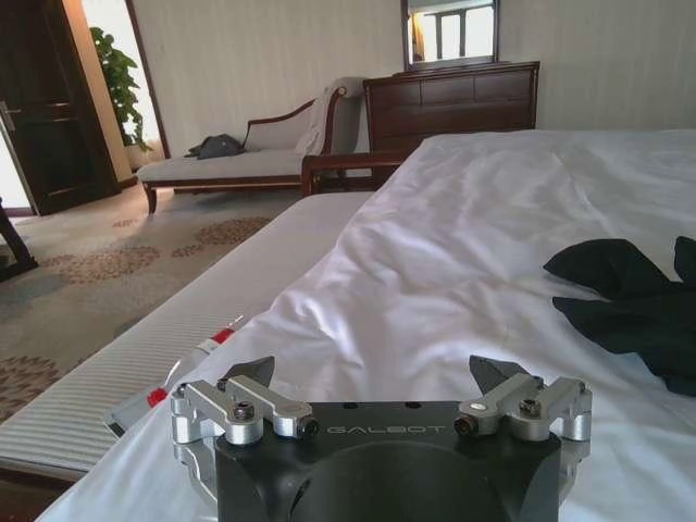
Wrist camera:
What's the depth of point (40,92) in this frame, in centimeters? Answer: Maybe 385.6 cm.
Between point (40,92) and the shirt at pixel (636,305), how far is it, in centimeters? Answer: My estimate is 491.0 cm.
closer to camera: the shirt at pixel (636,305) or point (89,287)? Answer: the shirt at pixel (636,305)
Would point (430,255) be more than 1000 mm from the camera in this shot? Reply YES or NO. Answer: NO
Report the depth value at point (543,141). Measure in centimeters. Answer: It's roughly 125.0 cm from the lens.
